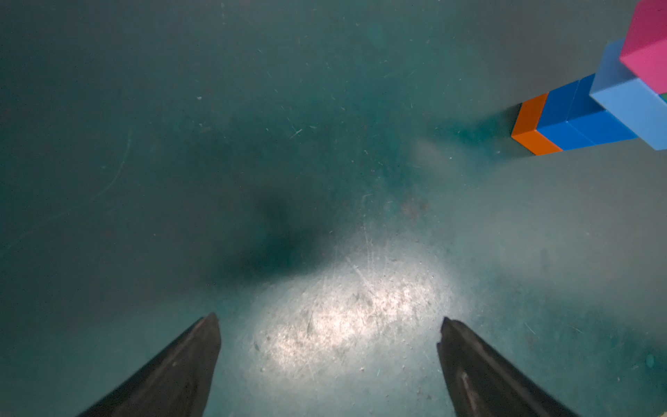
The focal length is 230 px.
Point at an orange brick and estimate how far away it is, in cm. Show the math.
Position in the image: (526, 135)
Edge pixels: (526, 101), (539, 154)
Size in pixels = sqrt((539 - 526)^2 + (154 - 101)^2) = 55 px
True size ≈ 4.1 cm
Distance = focal length * true size / size in pixels = 230 * 4.1 / 55 = 17.1 cm
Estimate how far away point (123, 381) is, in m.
0.128
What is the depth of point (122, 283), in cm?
12.9
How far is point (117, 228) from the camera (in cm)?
12.8
